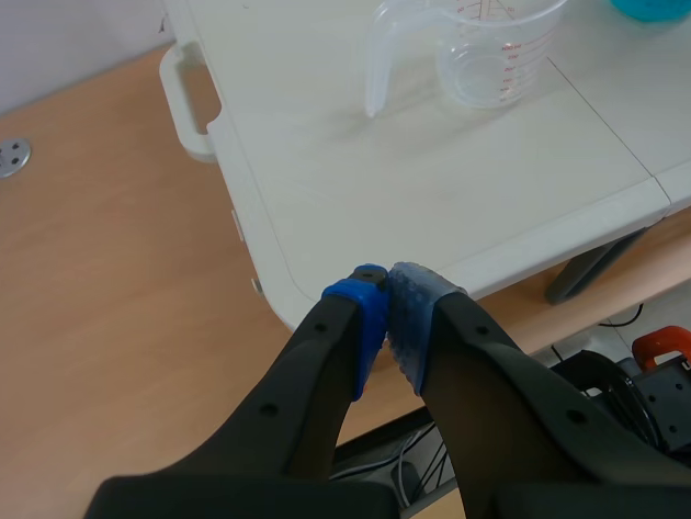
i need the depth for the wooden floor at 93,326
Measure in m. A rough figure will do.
Estimated at 0.55 metres.
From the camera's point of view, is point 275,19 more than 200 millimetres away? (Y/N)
Y
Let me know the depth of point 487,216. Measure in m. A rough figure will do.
About 0.30 metres from the camera.
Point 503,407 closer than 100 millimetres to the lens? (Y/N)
Y
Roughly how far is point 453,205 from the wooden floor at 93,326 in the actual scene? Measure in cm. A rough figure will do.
Around 49 centimetres, point to point.
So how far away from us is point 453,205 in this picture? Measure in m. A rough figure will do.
0.30 metres from the camera.
